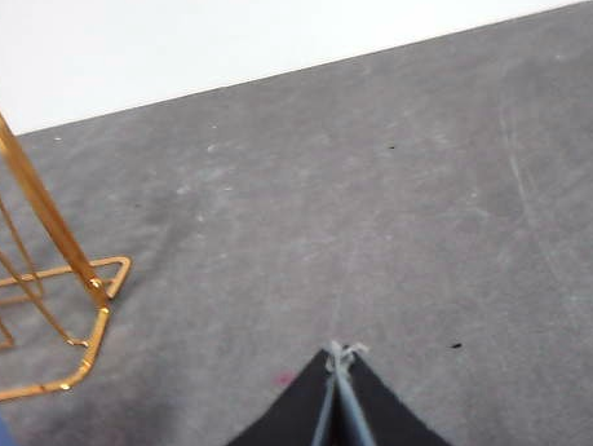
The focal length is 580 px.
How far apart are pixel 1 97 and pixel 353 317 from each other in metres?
0.609

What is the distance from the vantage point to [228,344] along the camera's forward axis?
0.332 m

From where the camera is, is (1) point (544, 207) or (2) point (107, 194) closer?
(1) point (544, 207)

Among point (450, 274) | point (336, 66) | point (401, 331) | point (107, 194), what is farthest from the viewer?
point (336, 66)

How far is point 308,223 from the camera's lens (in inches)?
16.66

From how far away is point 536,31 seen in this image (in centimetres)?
64.7

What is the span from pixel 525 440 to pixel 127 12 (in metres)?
0.643

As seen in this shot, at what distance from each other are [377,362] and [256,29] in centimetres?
52.9

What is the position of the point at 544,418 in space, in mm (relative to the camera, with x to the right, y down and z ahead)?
(106, 83, 239)

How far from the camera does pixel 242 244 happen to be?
1.375 ft

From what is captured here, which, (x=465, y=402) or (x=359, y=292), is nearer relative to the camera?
(x=465, y=402)

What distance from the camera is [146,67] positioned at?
2.413 ft

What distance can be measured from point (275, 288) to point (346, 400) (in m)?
0.264

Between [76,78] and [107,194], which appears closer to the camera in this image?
[107,194]

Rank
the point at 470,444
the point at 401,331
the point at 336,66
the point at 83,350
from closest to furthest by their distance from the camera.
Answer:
the point at 470,444 → the point at 401,331 → the point at 83,350 → the point at 336,66

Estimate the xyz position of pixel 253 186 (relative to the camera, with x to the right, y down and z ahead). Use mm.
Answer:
(-35, -30, 494)

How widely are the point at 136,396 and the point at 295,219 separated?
0.566 feet

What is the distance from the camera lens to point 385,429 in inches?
3.52

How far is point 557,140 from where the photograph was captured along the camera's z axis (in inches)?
17.04

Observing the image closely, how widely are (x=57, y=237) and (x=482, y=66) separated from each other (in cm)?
44.6

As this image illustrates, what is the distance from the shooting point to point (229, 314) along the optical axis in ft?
1.164

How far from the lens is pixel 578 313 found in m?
0.284

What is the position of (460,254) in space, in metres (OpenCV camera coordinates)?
(0.100, 0.019, 0.348)
